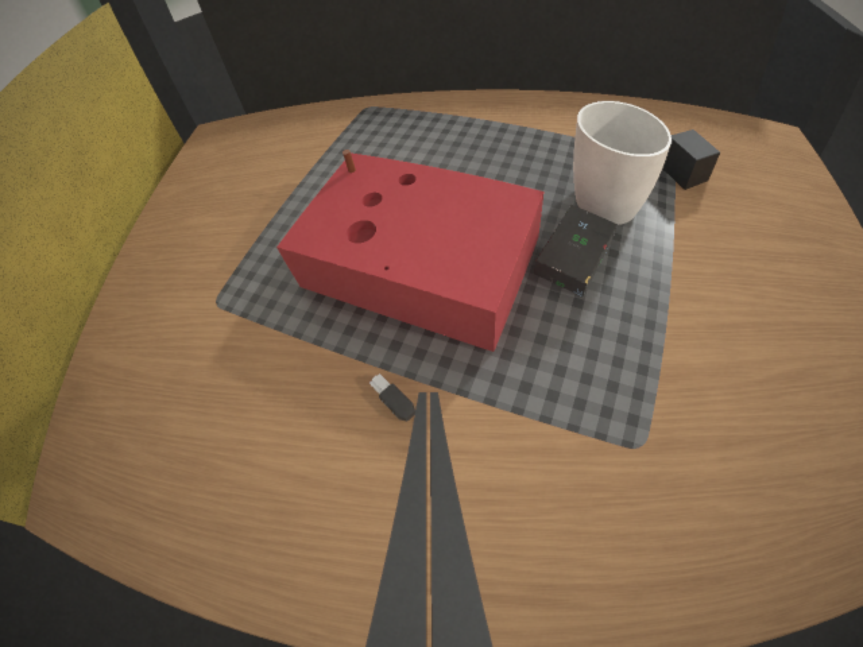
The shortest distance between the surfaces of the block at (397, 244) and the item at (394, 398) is 2.2 inches.
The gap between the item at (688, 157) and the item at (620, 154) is 2.5 inches.
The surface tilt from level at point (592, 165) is 88°.
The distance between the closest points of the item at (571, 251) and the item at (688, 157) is 5.5 inches.
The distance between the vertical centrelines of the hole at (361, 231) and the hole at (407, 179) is 2.9 inches.
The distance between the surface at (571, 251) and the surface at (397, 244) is 6.4 inches.
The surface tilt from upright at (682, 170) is 0°.
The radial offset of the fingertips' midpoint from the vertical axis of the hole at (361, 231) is 9.1 inches.
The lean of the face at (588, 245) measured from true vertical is 90°.
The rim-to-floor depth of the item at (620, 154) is 3.9 inches.
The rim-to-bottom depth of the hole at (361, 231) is 0.5 inches.
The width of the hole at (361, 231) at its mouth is 1.1 inches.
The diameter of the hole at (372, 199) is 0.8 inches.
